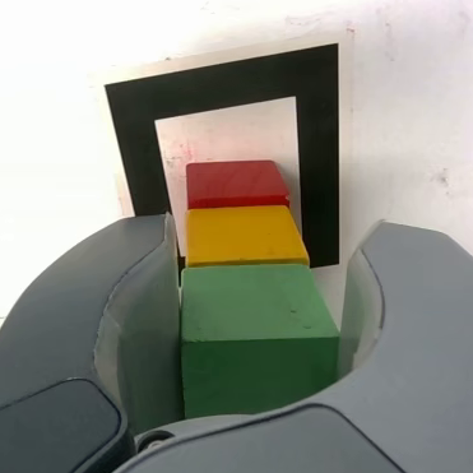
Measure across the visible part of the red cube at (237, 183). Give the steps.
True span ≈ 4.1 cm
Edges: (186, 186), (286, 182)
Span in pixels = √((286 − 186)² + (186 − 182)²) = 100 px
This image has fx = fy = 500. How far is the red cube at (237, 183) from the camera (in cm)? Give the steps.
Depth = focal length × true span / span in pixels = 500 × 4.1 / 100 = 20.5 cm
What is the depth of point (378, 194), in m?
0.23
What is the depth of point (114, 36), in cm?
20.0
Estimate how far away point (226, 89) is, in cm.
21.1
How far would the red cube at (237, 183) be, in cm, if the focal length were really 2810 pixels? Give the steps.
Depth = focal length × true span / span in pixels = 2810 × 4.1 / 100 = 115.2 cm
